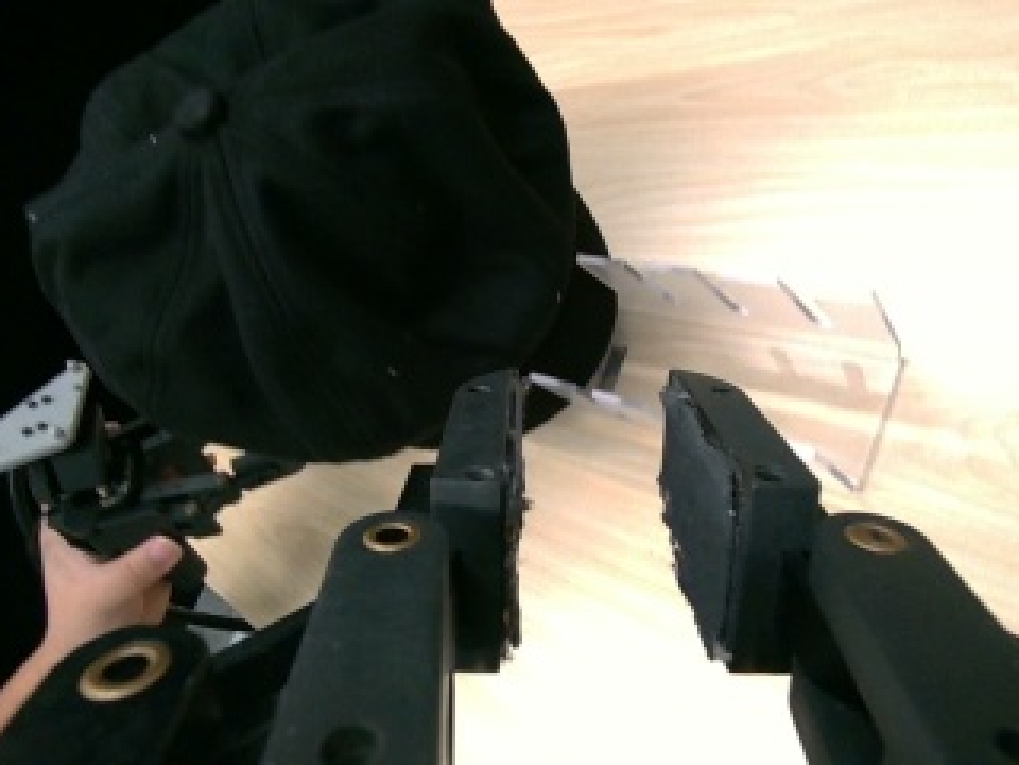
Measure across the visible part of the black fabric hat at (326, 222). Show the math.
True size ≈ 19.4 cm
Edges: (61, 313), (564, 141)
Size in pixels = √((564 - 61)² + (313 - 141)²) = 532 px
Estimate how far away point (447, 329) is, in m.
0.26
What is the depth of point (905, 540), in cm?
7.1
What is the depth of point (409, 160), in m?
0.23
